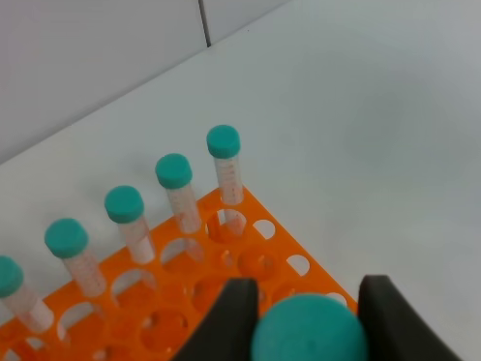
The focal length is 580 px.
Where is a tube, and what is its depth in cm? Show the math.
Position in the image: (310, 351)
Edges: (251, 349), (367, 349)
Span in pixels = 367 - 251 = 116 px
Actual span ≈ 2.0 cm
Distance from the camera = focal length * actual span / span in pixels = 580 * 2.0 / 116 = 10.0 cm
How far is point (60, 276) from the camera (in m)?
0.446
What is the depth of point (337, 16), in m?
0.645
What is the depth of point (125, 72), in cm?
55.4
